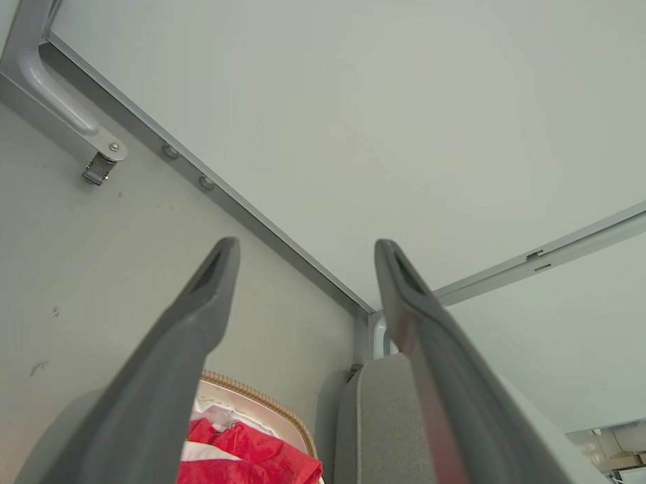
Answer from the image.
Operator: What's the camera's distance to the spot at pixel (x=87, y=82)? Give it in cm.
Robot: 61.6
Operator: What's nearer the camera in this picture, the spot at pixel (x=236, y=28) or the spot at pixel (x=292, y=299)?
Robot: spot at pixel (x=236, y=28)
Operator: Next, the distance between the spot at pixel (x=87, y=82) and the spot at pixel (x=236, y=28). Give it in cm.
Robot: 35.7
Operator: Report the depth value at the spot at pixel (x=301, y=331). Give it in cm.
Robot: 78.6
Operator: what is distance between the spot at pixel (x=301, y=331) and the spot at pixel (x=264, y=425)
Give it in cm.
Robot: 32.0
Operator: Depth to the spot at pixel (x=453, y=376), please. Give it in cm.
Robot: 6.8
